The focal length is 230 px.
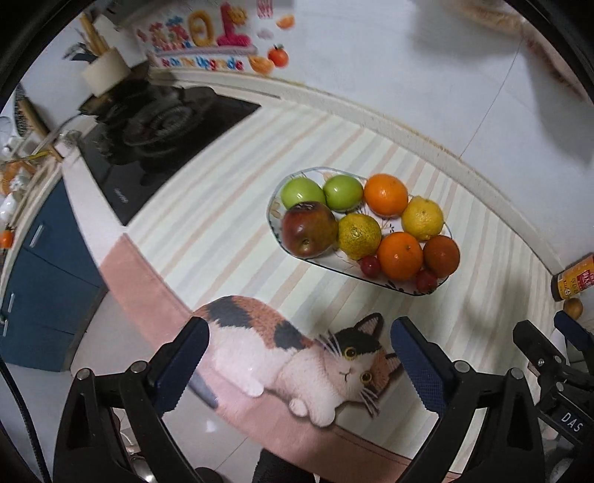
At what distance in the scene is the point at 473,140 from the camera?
28.0 cm

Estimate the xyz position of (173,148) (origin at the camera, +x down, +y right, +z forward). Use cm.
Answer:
(-21.8, -26.4, 39.2)

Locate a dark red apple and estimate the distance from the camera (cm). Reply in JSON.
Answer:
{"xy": [309, 229], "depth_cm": 24.1}

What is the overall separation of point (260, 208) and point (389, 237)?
0.627 feet

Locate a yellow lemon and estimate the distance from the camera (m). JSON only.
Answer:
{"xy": [423, 219], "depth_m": 0.258}

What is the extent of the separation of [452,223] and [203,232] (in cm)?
41.1

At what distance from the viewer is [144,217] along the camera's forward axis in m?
0.34

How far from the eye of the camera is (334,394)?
0.24 m

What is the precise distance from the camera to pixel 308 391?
0.780ft

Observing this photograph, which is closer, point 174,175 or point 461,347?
point 461,347

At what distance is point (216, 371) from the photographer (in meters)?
0.25

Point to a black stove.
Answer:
(156, 134)

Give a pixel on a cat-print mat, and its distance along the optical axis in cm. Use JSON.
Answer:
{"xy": [297, 349], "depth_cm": 25.9}

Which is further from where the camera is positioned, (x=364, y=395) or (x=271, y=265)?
(x=271, y=265)

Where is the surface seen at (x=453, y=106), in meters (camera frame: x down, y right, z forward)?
(-0.247, 0.263, 0.259)

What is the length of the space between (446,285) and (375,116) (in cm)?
33.8

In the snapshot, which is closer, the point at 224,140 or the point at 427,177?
the point at 427,177

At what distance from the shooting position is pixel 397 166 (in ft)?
1.22

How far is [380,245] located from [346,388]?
0.18 metres

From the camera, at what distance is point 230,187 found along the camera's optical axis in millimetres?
354

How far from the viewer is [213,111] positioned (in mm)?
444

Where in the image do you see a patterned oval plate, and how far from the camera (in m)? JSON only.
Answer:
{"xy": [276, 213], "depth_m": 0.305}
